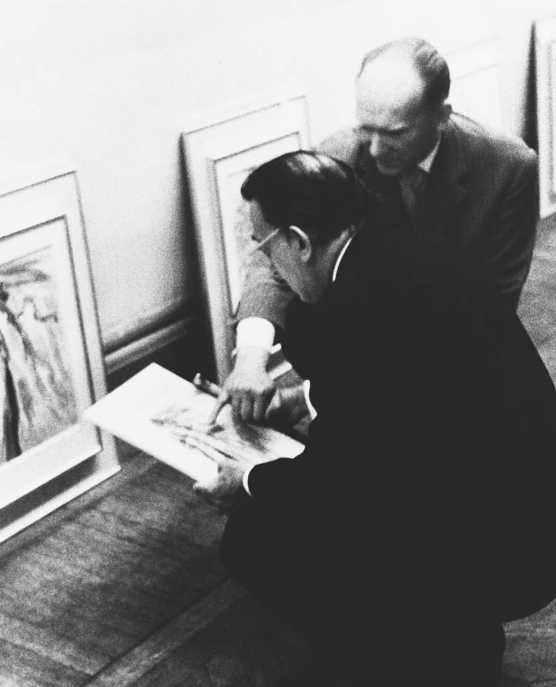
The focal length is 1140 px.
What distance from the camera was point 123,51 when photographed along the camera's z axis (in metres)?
3.15

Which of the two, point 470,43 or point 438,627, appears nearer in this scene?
point 438,627

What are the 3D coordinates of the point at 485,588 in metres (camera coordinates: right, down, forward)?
(0.39, 0.46, 2.17)

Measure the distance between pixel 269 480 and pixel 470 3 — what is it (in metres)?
3.03

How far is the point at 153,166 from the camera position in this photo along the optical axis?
3.35m

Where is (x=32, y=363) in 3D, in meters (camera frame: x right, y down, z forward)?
(-0.65, 0.05, 3.01)

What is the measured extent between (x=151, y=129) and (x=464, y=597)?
1.74 m

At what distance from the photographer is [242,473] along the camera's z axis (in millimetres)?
2337

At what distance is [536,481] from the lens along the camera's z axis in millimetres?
2104

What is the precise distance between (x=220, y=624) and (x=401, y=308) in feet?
3.57

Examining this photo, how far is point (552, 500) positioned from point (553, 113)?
11.2 ft

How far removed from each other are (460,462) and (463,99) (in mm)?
2819

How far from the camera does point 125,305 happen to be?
342 cm

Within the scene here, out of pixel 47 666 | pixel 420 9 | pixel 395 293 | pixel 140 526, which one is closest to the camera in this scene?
pixel 395 293

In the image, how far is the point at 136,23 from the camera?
3167 millimetres

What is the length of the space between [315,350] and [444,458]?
30 centimetres

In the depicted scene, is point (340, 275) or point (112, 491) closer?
point (340, 275)

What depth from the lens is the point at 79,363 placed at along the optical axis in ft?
10.4

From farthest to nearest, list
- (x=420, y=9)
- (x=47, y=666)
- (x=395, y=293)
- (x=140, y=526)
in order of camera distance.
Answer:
(x=420, y=9) → (x=140, y=526) → (x=47, y=666) → (x=395, y=293)

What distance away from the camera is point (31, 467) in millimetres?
3054

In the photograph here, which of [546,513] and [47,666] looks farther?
[47,666]

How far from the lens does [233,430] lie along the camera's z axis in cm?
255

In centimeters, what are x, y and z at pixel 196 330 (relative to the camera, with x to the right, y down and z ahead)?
(-26, -4, 366)
